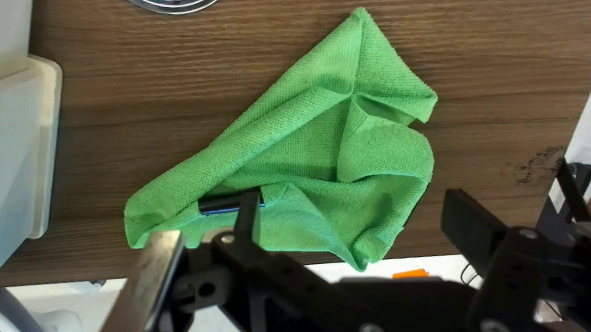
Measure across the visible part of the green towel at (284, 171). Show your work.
Real size ≈ 15.7 cm
Opposite edges: (239, 117), (365, 268)
Apparent size = sqrt((365 - 239)^2 + (268 - 117)^2) = 197 px
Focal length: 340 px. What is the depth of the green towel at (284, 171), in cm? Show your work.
Distance from the camera = focal length * real size / apparent size = 340 * 15.7 / 197 = 27.1 cm
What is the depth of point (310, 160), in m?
0.27
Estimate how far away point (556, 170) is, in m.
0.30
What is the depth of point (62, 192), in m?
0.27
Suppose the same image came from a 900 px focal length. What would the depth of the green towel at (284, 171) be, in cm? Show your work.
Distance from the camera = focal length * real size / apparent size = 900 * 15.7 / 197 = 71.7 cm
